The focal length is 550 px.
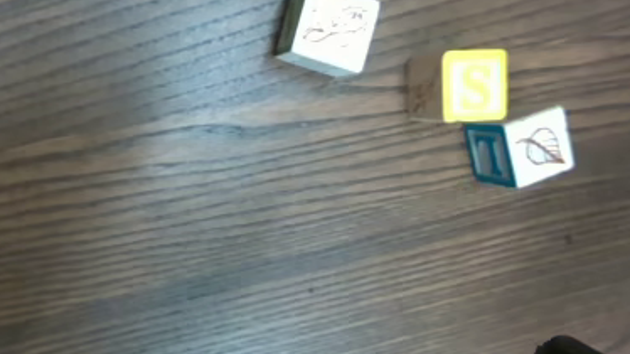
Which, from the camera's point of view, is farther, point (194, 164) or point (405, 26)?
point (405, 26)

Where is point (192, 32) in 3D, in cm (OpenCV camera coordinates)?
(-5.3, -6.2, 23.1)

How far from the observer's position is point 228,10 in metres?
0.234

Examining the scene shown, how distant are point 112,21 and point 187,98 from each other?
0.045 metres

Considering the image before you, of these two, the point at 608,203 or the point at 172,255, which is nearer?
the point at 172,255

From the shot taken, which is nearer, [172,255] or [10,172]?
[10,172]

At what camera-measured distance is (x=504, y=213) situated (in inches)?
11.46

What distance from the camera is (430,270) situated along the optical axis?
0.925 feet

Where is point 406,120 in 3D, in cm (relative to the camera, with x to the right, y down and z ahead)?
(4.2, -2.7, 26.8)

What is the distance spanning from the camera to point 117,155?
0.227 metres

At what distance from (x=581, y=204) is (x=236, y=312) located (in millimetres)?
189

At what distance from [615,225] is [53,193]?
0.939 ft

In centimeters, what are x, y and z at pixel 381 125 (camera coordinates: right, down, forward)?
(3.0, -2.4, 26.4)

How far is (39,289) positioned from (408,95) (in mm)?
189

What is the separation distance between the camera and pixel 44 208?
0.721 ft

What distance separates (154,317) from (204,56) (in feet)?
0.390

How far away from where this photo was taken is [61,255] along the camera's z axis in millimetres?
224

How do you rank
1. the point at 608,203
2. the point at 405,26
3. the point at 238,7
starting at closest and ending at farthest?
the point at 238,7 < the point at 405,26 < the point at 608,203

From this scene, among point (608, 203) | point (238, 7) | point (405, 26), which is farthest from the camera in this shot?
point (608, 203)

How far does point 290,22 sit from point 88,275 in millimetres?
139

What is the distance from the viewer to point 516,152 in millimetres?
251

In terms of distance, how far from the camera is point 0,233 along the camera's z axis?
21.5 centimetres

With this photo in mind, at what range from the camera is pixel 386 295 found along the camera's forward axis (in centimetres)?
27.6
